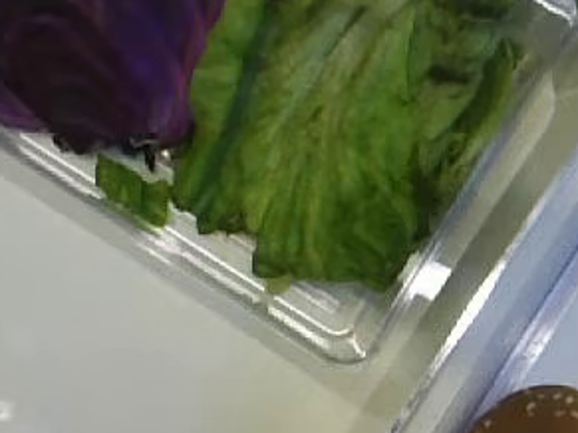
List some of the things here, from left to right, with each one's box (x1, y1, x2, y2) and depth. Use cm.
1. green lettuce leaf: [95, 155, 171, 226]; 33.2 cm
2. green lettuce leaf: [423, 40, 520, 218]; 30.0 cm

